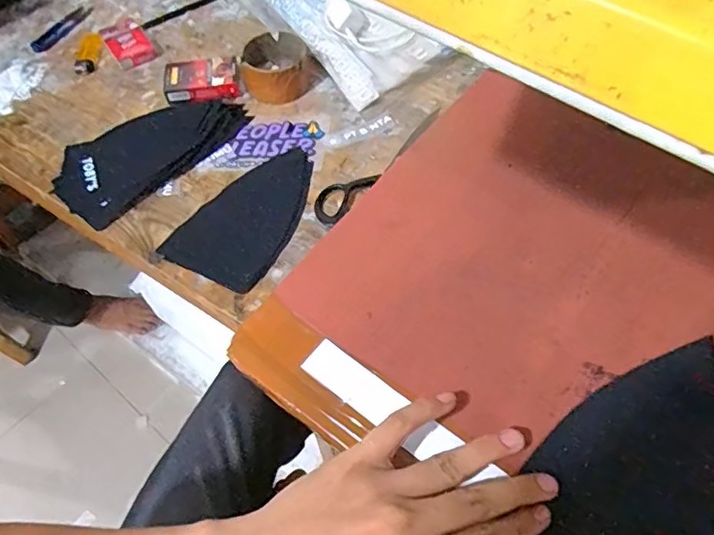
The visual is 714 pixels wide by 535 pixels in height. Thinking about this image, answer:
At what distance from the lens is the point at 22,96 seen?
718 millimetres

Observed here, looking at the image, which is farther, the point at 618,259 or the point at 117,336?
the point at 117,336

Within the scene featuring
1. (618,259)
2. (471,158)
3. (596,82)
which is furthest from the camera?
(471,158)

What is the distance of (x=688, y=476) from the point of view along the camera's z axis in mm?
303

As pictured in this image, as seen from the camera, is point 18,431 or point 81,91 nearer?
point 81,91

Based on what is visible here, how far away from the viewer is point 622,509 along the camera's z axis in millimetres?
296

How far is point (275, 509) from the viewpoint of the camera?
0.276 meters

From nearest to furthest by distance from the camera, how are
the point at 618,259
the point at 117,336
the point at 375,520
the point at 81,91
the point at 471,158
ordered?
the point at 375,520, the point at 618,259, the point at 471,158, the point at 81,91, the point at 117,336

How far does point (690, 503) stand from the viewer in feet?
0.969

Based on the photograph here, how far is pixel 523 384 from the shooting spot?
341 mm

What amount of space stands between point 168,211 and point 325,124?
0.215 meters

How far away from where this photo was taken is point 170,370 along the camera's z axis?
1.241 meters

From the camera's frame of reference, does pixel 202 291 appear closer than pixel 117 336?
Yes

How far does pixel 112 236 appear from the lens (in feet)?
1.957

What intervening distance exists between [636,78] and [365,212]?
0.290 meters

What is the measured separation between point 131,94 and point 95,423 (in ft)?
3.000

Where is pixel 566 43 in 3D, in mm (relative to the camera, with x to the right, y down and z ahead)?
(48, -51, 124)

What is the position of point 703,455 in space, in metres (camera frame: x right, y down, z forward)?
(0.198, 0.107, 0.309)

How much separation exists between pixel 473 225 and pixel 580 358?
121 millimetres

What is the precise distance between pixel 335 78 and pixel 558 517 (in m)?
0.570

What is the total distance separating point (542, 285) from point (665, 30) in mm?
281

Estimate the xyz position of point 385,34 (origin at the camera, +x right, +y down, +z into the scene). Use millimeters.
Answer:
(37, -308, 715)

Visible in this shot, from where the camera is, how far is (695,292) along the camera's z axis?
0.362m
